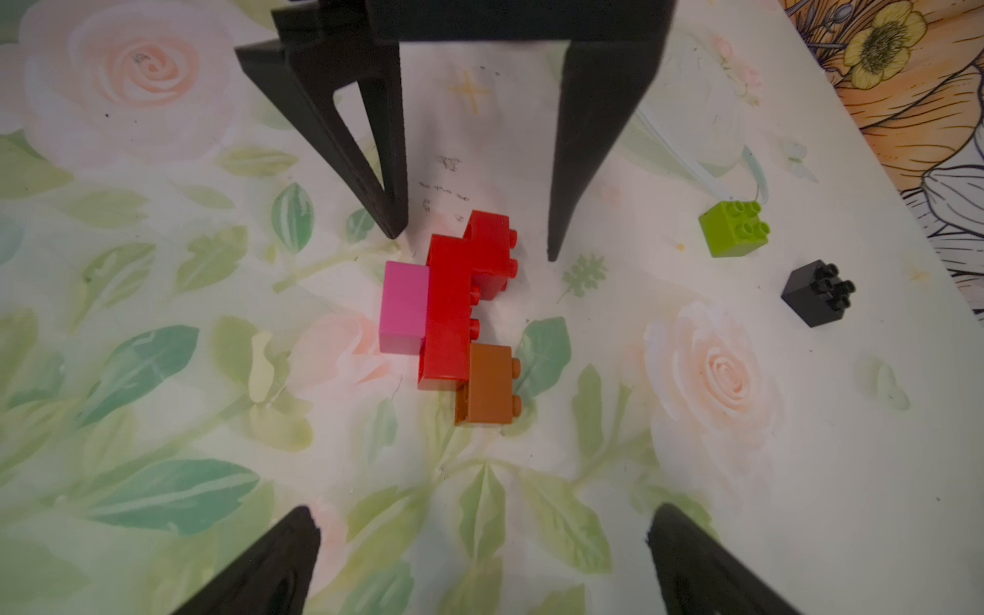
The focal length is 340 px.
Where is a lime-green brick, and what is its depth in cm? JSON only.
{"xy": [736, 231], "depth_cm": 23.5}
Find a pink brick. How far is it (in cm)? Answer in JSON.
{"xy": [405, 283], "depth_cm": 14.8}
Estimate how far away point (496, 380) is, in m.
0.15
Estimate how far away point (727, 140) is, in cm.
29.5
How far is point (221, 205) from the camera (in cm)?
16.8
